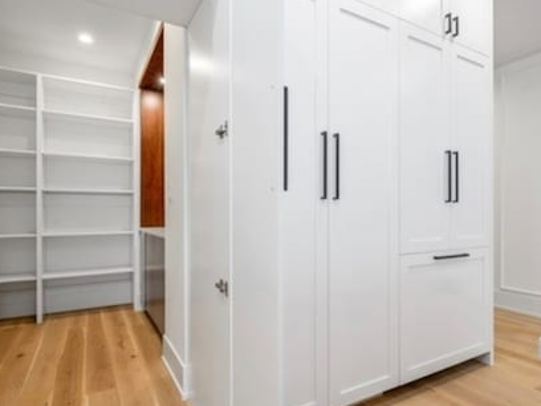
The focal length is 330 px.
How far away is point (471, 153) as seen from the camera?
6.63 feet

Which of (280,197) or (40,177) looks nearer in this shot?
(280,197)

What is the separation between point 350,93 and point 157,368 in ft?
6.86

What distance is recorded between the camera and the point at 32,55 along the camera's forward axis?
3512 millimetres

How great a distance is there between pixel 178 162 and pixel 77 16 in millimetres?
1801

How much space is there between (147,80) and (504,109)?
12.0 feet

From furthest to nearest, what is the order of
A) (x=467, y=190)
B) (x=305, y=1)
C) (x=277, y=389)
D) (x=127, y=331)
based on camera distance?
(x=127, y=331) → (x=467, y=190) → (x=305, y=1) → (x=277, y=389)

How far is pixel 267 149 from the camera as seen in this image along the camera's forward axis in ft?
3.32

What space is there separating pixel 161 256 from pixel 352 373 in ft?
5.53

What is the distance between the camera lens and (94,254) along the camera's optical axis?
3.71 m

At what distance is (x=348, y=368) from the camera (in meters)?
1.57

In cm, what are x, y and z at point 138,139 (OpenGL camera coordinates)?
(-143, 68, -374)

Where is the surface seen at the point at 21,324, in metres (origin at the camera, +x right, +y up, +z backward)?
(-2.27, -1.12, -3.14)

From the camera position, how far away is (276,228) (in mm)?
958

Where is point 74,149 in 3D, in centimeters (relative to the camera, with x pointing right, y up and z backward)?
(-209, 57, -370)

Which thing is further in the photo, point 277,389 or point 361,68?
point 361,68

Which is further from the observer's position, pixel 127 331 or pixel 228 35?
pixel 127 331

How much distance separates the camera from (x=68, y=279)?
3543mm

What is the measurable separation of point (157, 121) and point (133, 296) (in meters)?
1.94

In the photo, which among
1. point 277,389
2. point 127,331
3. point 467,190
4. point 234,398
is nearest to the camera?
point 277,389

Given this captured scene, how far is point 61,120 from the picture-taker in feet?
11.9

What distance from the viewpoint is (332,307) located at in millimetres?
1531

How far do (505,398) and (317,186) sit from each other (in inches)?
63.0
